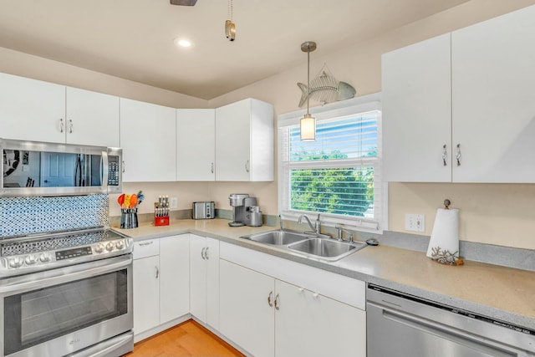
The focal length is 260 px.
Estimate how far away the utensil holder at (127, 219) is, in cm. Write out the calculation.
Edge pixels: (128, 208), (128, 229)
Physical size ≈ 19.5 cm
Apparent size = 229 - 208 = 21 px
Distance from the camera = focal length · physical size / apparent size = 260 · 19.5 / 21 = 241.4 cm
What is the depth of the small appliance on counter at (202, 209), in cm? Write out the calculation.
Edge pixels: (192, 210), (215, 210)
Physical size ≈ 27.7 cm
Apparent size = 215 - 192 = 23 px
Distance from the camera = focal length · physical size / apparent size = 260 · 27.7 / 23 = 313.1 cm
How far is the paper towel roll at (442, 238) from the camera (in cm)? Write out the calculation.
Edge pixels: (443, 208), (442, 263)
Physical size ≈ 31.7 cm
Apparent size = √((443 - 442)² + (263 - 208)²) = 55 px
Distance from the camera = focal length · physical size / apparent size = 260 · 31.7 / 55 = 149.9 cm
